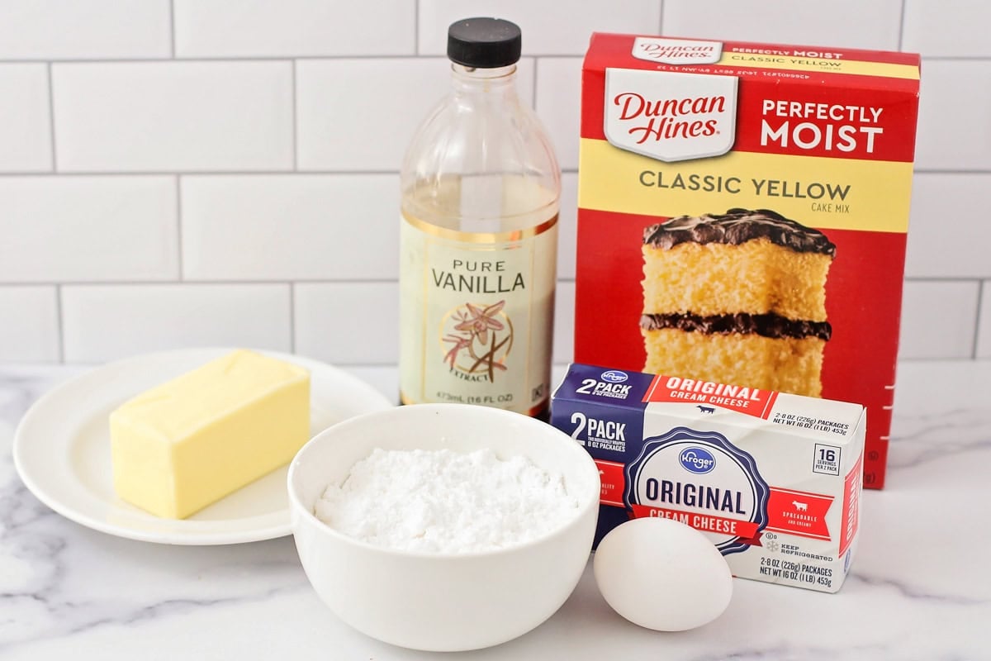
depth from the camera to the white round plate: 83.3 cm.
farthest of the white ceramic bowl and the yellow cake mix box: The yellow cake mix box.
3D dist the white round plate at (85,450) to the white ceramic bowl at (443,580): 22.2 cm.
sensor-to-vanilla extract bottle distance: 79.5 cm.
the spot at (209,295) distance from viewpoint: 92.3 cm.
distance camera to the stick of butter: 78.4 cm.
